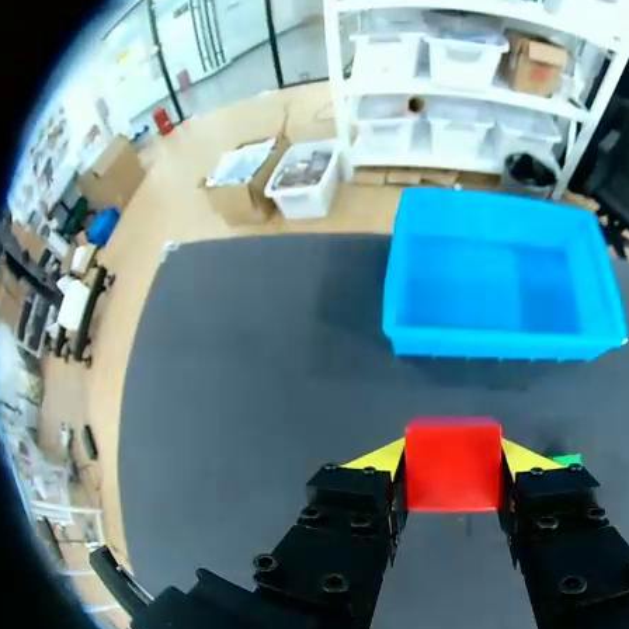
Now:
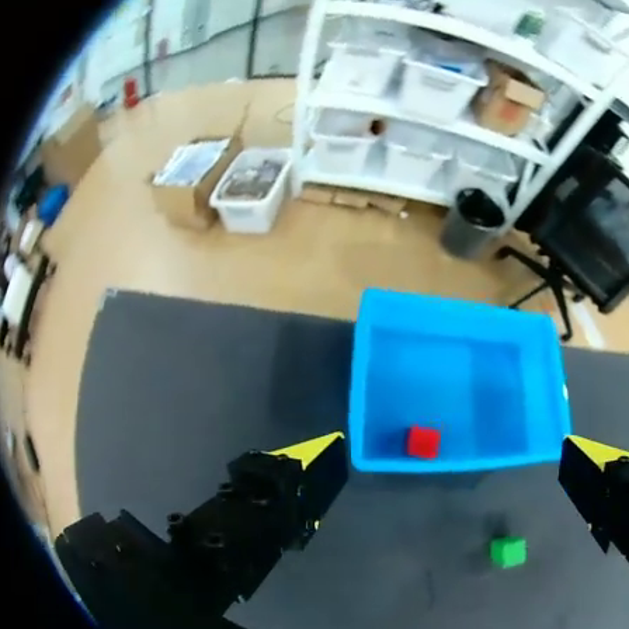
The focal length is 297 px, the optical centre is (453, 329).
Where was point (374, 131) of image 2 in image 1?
[413, 109]
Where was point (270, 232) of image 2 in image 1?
[328, 214]
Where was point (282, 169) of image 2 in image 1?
[332, 156]
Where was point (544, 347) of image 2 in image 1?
[589, 242]
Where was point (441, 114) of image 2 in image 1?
[474, 84]
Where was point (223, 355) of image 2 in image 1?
[276, 273]
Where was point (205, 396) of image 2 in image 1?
[256, 308]
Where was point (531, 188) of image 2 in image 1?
[577, 147]
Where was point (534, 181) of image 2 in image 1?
[579, 140]
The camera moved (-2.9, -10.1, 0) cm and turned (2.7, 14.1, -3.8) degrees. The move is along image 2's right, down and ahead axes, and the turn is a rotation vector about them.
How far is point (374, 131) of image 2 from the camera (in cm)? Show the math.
Same point in image 1: (413, 109)
Lens distortion: too large to triangulate
Depth ≈ 95.8 cm
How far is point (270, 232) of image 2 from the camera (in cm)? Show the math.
Same point in image 1: (328, 214)
Lens distortion: too large to triangulate
Depth ≈ 111.2 cm
